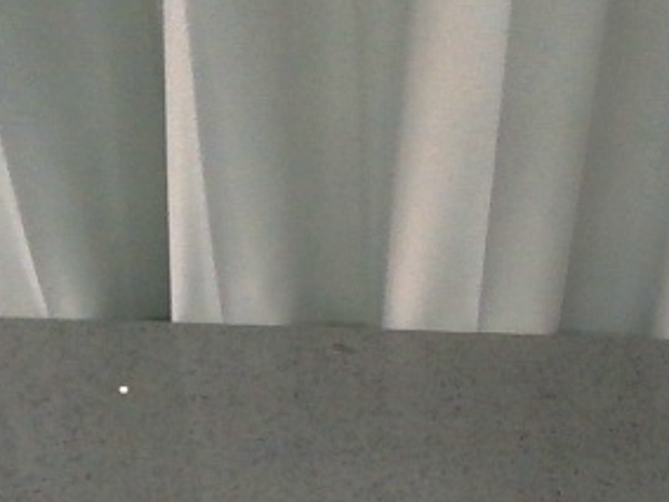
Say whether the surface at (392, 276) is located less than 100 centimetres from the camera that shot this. Yes
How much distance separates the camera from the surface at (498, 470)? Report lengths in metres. The depth of the surface at (498, 470) is 0.513 metres.
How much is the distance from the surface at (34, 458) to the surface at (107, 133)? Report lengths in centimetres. Taking depth into account, the surface at (34, 458) and the surface at (107, 133) are 21.6 centimetres apart.
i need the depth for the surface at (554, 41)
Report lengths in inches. The camera sees the surface at (554, 41) at a depth of 21.6 inches.
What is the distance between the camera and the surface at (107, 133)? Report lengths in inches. From the lens, the surface at (107, 133) is about 24.7 inches away.
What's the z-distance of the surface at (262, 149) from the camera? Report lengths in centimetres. The camera sees the surface at (262, 149) at a depth of 59.2 centimetres.
